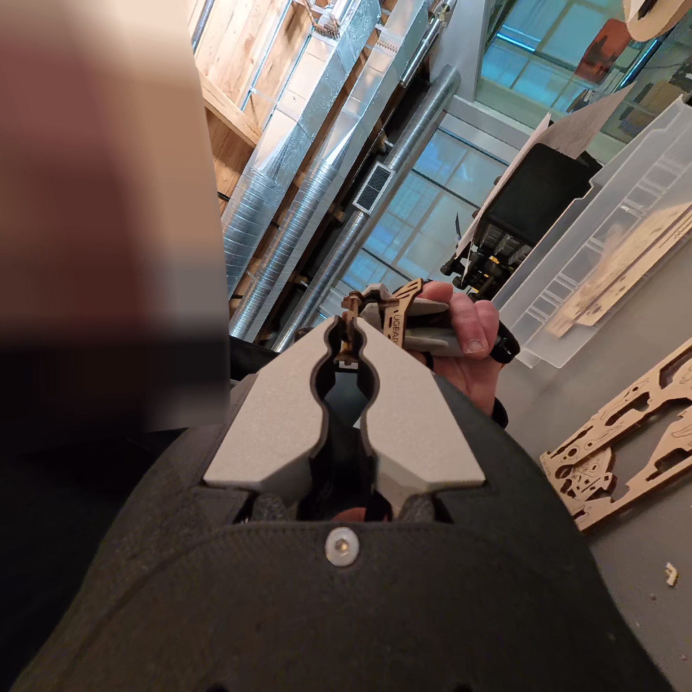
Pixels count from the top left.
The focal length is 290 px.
How far from the camera would you say point x=244, y=148 is (centimeters)? Round it. Write numbers in words. Three hundred centimetres.
Going by depth from the camera, is point x=546, y=586 the nearer one relative to point x=49, y=579? (Y/N) Y.
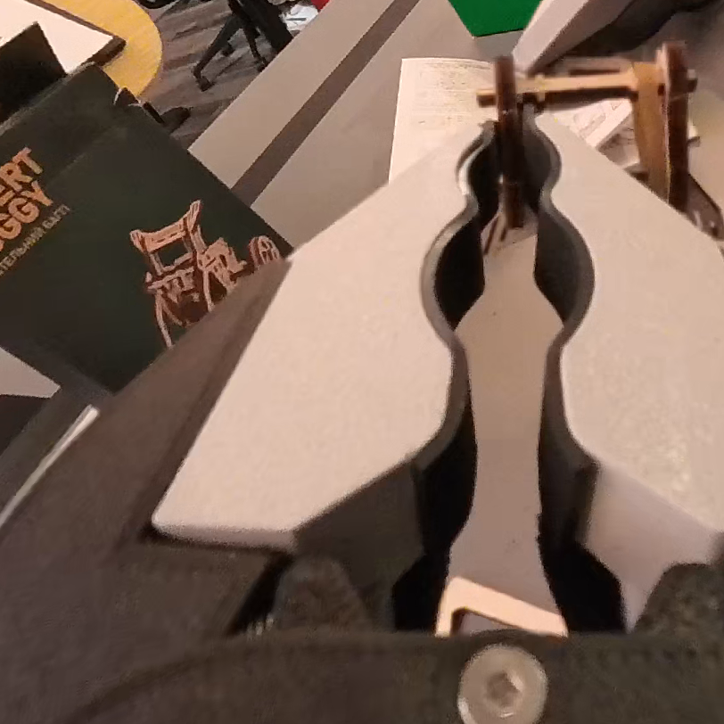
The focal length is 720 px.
How far from the camera would you say point x=102, y=319 is (centimeters)? Round it. Write numbers in words. Twenty-nine centimetres.
Going by depth from the camera, is point x=618, y=437 the nearer one relative to point x=288, y=304? (Y/N) Y.
